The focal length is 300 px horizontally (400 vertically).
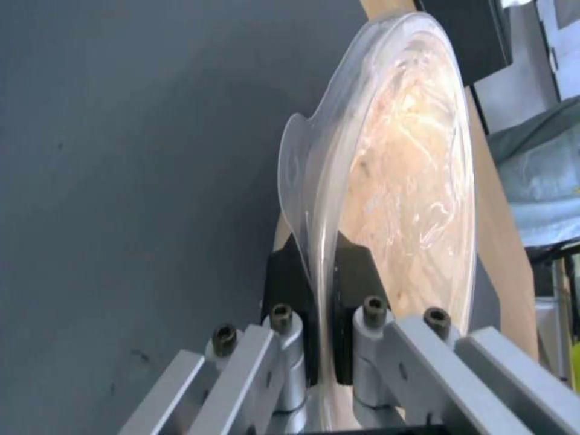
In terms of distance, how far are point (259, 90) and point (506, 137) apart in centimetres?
130.2

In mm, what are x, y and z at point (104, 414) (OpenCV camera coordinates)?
(-79, 63, 123)

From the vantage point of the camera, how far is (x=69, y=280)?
12.0 centimetres

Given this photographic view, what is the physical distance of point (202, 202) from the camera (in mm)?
165

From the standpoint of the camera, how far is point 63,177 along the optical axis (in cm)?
12.3

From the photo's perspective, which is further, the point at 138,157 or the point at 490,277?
the point at 490,277

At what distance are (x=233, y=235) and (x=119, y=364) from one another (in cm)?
7.5

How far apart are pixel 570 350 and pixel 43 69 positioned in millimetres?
1749

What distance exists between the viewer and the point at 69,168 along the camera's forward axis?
0.125 metres

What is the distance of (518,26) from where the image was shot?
7.022 ft

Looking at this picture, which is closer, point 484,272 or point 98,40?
point 98,40

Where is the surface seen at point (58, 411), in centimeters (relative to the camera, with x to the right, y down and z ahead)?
(-9.1, 5.7, 11.4)

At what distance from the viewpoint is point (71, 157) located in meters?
0.126

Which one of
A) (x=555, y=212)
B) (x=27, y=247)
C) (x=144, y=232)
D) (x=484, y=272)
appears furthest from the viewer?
(x=555, y=212)

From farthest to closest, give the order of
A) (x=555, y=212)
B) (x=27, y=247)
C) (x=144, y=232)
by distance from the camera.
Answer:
(x=555, y=212), (x=144, y=232), (x=27, y=247)

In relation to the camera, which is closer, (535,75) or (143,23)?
(143,23)

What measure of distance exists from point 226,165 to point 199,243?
1.61 inches

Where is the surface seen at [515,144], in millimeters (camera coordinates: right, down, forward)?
(861, -211, 1108)

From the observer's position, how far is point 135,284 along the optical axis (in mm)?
137

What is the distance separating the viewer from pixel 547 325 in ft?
4.481

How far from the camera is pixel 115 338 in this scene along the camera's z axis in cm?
12.9

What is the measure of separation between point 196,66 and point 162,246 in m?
0.082

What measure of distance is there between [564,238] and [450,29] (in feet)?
3.058
